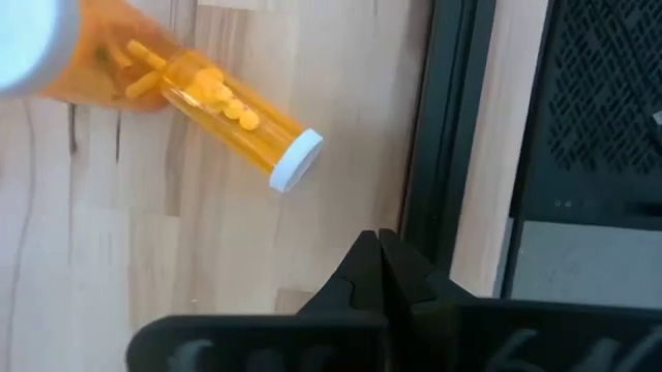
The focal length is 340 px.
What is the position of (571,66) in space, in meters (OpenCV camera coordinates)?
(0.270, -0.139, 0.378)

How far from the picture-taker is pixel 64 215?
15.2 centimetres

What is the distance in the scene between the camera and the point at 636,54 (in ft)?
1.23

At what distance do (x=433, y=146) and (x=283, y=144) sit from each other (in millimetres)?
57

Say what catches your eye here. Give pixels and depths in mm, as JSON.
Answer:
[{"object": "black frame rail", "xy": [440, 123], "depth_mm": 125}]

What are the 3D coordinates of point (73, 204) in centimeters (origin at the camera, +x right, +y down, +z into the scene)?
(-11.9, 0.7, 15.2)

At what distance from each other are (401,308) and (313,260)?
8.4 cm

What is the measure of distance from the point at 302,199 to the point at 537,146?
354 millimetres

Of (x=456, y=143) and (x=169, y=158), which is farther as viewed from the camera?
(x=169, y=158)

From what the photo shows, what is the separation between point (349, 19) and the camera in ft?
0.45

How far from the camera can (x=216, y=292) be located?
0.15 m

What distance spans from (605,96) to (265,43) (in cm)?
41.8

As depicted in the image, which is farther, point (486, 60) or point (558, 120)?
point (558, 120)

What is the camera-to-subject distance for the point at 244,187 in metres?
0.15

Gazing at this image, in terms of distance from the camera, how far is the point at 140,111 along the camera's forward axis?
0.14 meters

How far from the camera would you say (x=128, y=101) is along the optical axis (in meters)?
0.12

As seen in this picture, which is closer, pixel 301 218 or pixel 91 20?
pixel 91 20

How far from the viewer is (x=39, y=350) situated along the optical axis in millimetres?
161
